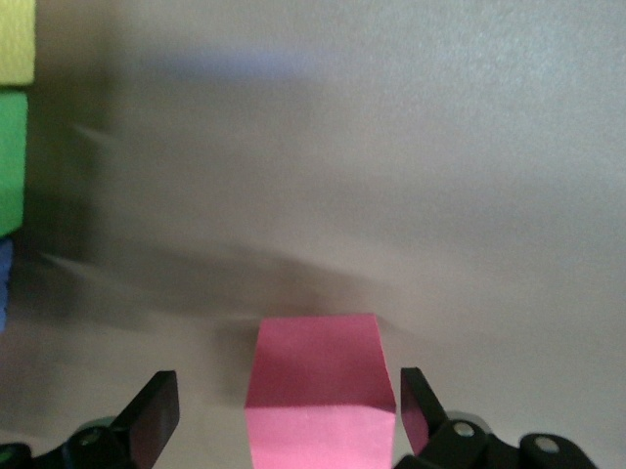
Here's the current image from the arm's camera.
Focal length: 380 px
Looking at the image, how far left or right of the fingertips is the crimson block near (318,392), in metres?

right by 0.012 m

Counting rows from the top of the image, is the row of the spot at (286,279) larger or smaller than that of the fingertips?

smaller

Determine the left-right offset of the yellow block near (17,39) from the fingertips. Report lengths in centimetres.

left by 9.8 cm

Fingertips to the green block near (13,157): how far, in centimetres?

about 14.7 cm

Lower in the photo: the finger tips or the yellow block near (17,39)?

the finger tips

